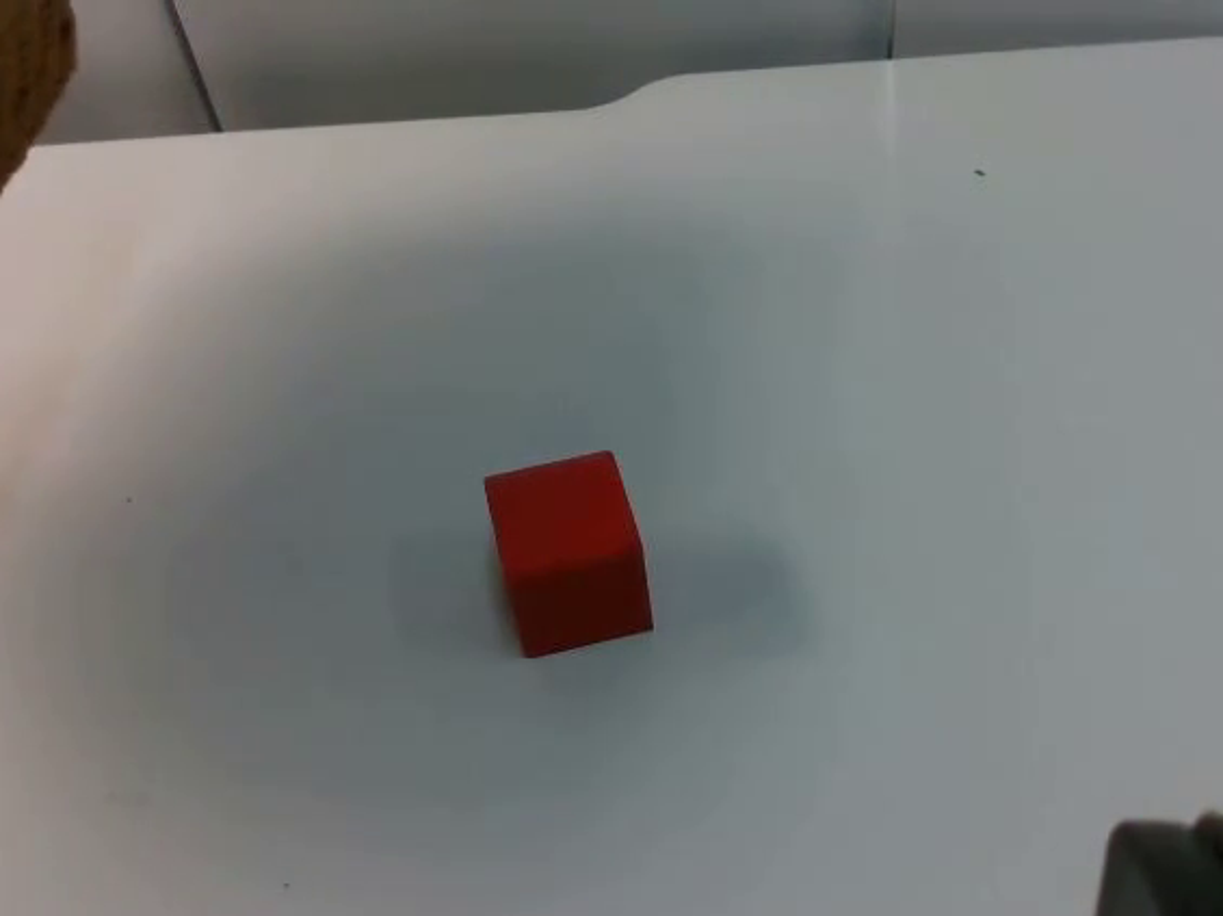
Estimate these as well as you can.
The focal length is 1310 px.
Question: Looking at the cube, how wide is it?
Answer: 49 millimeters

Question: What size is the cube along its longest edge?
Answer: 68 millimeters

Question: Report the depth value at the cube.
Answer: 458 millimeters

